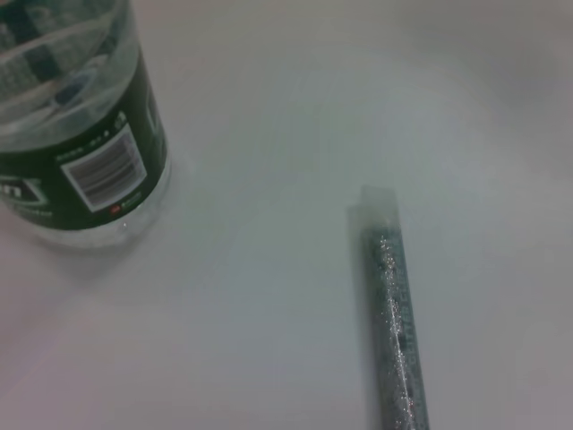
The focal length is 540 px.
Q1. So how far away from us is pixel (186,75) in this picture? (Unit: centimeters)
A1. about 24.1 centimeters

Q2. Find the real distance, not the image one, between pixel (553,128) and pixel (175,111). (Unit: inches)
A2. about 6.5 inches

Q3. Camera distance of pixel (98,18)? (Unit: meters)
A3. about 0.124 meters

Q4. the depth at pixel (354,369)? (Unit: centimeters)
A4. about 19.6 centimeters

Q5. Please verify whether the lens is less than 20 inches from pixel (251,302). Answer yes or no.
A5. yes

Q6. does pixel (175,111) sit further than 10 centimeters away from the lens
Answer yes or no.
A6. yes

